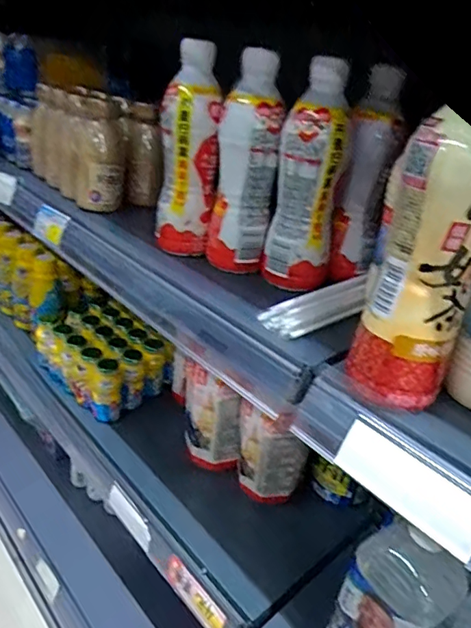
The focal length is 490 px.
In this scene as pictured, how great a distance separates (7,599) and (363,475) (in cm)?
100.0

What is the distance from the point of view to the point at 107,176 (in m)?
0.605

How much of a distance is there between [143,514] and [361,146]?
0.501m

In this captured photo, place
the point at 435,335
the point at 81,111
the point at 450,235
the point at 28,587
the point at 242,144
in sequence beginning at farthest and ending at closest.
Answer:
the point at 28,587
the point at 81,111
the point at 242,144
the point at 435,335
the point at 450,235

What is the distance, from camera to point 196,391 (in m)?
0.647

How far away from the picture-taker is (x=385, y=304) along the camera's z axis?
0.313m

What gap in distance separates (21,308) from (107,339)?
225 millimetres

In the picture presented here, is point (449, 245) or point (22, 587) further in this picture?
point (22, 587)

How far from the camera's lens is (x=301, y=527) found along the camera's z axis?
75.9 centimetres

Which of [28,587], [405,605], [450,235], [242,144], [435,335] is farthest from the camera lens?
[28,587]

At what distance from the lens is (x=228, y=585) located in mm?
769

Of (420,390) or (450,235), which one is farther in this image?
(420,390)

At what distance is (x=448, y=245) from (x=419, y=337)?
0.196 ft

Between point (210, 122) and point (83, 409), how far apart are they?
0.518 meters

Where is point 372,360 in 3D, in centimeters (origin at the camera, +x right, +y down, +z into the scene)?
(9.1, 3.1, 32.6)

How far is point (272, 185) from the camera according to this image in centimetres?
47.9

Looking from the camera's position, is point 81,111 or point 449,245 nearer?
point 449,245

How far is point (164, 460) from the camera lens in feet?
2.618

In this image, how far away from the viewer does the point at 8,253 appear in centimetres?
91.7

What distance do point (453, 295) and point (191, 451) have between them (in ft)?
1.580

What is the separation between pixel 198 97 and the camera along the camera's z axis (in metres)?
0.455

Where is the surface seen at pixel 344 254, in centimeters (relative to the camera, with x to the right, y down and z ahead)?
(11.0, -6.0, 50.0)

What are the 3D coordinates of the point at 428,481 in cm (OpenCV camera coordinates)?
(11.7, 10.2, 30.0)
